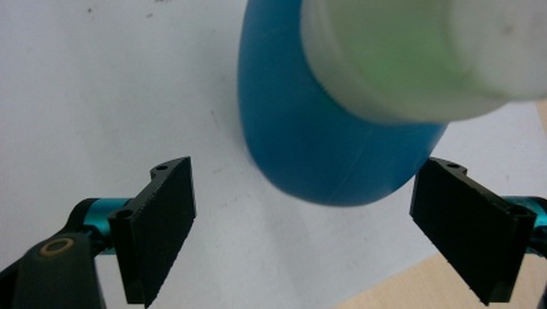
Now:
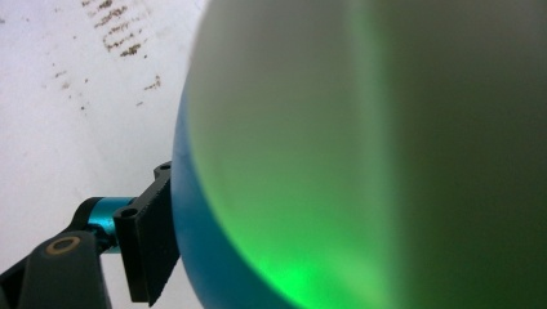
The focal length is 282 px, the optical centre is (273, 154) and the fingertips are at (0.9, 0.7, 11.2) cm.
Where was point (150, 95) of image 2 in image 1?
[161, 8]
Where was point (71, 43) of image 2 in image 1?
out of view
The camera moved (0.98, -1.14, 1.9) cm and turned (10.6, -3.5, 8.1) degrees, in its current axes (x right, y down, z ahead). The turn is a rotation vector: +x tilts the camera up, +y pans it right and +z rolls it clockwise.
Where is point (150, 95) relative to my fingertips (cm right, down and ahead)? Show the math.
In image 1: (161, 8)
Lens distortion: small
With the camera's turn undone = (161, 8) rotated by (-10.6, 3.5, -8.1) degrees = (173, 85)
Shift in x = 173 - 150 = 23 px
Pixels from centre = 173 - 273 = -100 px
Depth = (focal length * move right - pixels from centre * move ahead) / shift = (282 * 0.98 - (-100) * 1.9) / 23 = (276.36 - (-190)) / 23 = 466.36 / 23 = 20.3 cm
Right of the camera = (x - centre x) * depth / focal length = (150 - 273) * 20.3 / 282 = -8.9 cm
Down from the camera = (y - centre y) * depth / focal length = (95 - 154) * 20.3 / 282 = -4.2 cm
From the fingertips = (right, down, depth) - fingertips = (-8.9, -4.2, 20.3) - (0.9, 0.7, 11.2) = (-9.8, -4.9, 9.1) cm
If I closed now, would that point be between the fingertips? no
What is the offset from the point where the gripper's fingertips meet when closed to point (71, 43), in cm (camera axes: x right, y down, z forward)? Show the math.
In image 1: out of view, so can't triangulate
Depth by eye: about 21.4 cm
Right of the camera: about -15.5 cm
Down from the camera: about -8.6 cm
From the fingertips = (right, down, depth) - fingertips = (-15.5, -8.6, 21.4) - (0.9, 0.7, 11.2) = (-16.4, -9.3, 10.2) cm
If I closed now, would that point be between the fingertips? no
